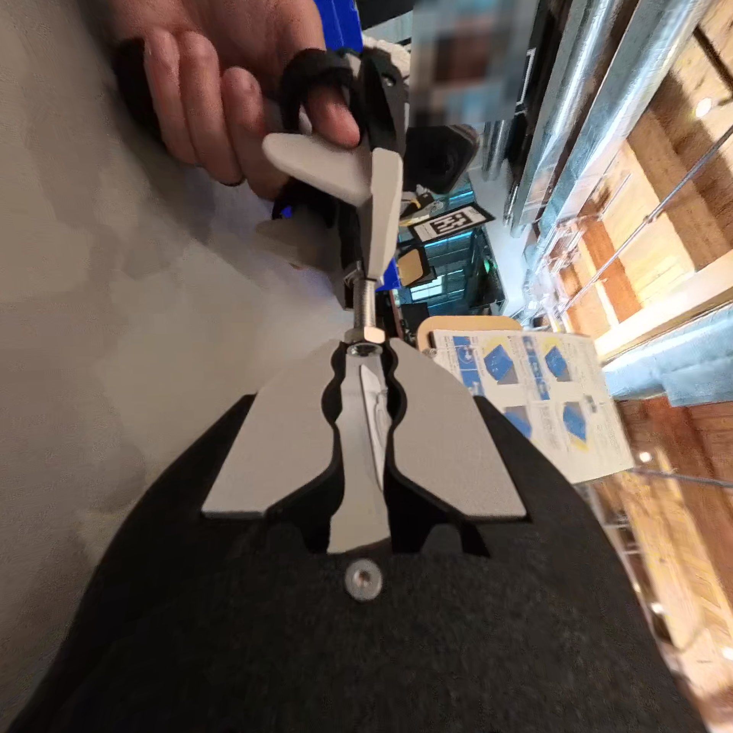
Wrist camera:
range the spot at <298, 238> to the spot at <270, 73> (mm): 78
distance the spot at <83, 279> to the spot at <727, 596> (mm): 5685
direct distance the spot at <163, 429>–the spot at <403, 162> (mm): 231
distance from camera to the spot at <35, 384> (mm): 98
